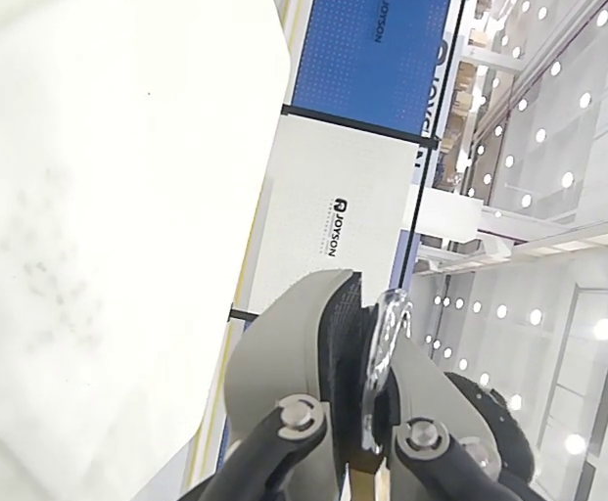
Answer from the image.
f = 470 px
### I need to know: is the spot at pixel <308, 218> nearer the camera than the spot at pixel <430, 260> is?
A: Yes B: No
A

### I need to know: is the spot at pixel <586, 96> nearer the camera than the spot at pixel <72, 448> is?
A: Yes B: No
B

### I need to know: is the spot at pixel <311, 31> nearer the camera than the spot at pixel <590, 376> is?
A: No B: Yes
B

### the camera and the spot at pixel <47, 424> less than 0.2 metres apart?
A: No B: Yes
A

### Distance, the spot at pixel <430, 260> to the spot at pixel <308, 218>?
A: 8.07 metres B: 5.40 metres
A

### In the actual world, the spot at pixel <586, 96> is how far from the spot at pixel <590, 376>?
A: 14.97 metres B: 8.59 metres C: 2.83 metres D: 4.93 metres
D

